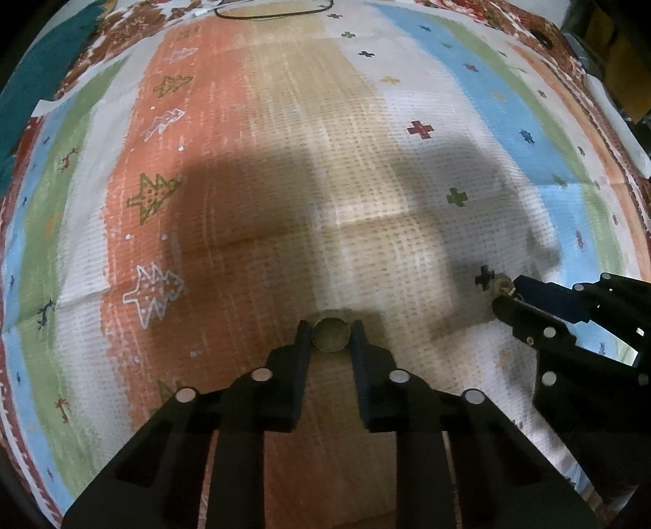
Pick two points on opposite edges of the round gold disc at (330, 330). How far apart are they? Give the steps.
Actual size ≈ 1.8 cm
Opposite edges: (329, 353), (332, 316)
Size in pixels = √((332 − 329)² + (353 − 316)²) = 37 px
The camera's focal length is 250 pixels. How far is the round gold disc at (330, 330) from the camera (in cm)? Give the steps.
Depth = focal length × actual size / size in pixels = 250 × 1.8 / 37 = 12.2 cm
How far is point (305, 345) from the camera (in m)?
0.10
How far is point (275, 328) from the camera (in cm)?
11.7
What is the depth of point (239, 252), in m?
0.12
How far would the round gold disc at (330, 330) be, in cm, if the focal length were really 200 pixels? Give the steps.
Depth = focal length × actual size / size in pixels = 200 × 1.8 / 37 = 9.7 cm
